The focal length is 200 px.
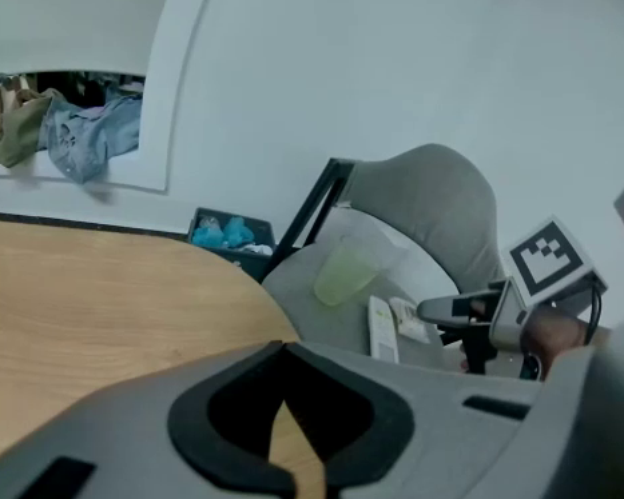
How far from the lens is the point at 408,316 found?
387 millimetres

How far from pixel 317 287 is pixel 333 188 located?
21.9cm

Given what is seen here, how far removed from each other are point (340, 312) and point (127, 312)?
301 mm

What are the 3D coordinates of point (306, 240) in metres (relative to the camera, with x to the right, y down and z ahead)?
(-0.014, -0.023, 0.535)

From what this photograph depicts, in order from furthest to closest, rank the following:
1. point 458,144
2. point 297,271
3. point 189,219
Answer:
point 458,144
point 189,219
point 297,271

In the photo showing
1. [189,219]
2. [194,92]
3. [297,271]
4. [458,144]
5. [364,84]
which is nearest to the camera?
[297,271]

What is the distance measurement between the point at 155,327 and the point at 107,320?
0.05m

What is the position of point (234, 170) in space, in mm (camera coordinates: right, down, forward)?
(-255, -268, 611)

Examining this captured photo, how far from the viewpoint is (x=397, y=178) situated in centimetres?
49.6

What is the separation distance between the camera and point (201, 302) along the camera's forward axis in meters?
0.22

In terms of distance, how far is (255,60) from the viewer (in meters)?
0.41

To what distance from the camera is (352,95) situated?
56.4 centimetres

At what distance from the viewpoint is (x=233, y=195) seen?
2.196 ft

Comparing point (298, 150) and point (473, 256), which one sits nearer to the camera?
point (473, 256)

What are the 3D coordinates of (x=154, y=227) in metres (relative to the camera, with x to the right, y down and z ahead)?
(-0.595, -0.083, 0.624)

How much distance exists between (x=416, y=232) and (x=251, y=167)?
55.8 centimetres

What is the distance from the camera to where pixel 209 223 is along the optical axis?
1.855 feet

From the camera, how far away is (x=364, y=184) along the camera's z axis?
0.47m

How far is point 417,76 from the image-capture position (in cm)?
56.4

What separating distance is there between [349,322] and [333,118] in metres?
0.62

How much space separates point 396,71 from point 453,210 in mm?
507

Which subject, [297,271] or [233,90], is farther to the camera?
[233,90]

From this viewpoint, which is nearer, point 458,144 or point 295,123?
point 295,123
